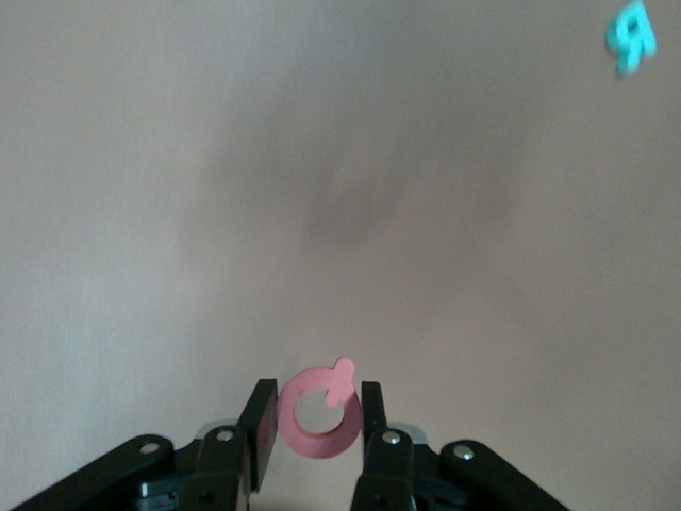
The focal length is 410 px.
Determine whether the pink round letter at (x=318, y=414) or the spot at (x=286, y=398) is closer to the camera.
The spot at (x=286, y=398)
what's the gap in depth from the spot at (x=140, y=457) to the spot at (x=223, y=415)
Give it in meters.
0.147 m
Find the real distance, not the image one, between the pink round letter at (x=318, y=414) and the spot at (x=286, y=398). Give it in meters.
0.127 m
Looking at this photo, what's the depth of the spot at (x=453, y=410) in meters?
0.299 m
